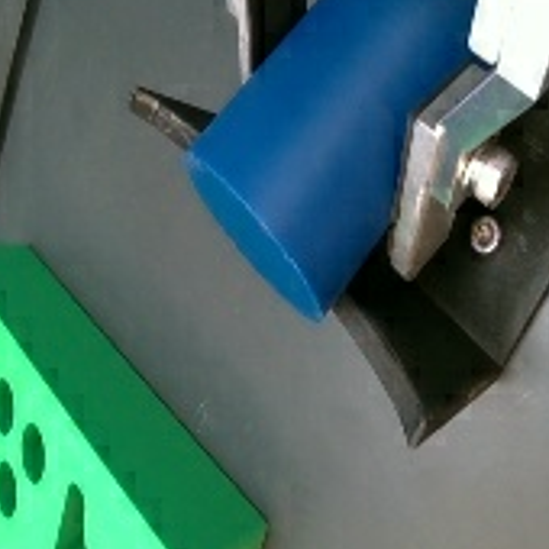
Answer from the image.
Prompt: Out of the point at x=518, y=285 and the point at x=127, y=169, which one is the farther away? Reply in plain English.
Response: the point at x=127, y=169

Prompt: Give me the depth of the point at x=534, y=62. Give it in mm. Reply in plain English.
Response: Roughly 92 millimeters from the viewpoint.

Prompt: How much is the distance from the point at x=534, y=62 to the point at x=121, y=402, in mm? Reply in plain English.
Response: It comes to 220 millimeters.

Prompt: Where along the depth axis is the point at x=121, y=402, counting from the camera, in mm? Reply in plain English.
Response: That's 256 millimeters.

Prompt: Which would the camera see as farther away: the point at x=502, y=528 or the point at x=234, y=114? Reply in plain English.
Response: The point at x=502, y=528.

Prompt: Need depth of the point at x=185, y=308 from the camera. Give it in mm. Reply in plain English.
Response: Estimated at 259 millimeters.

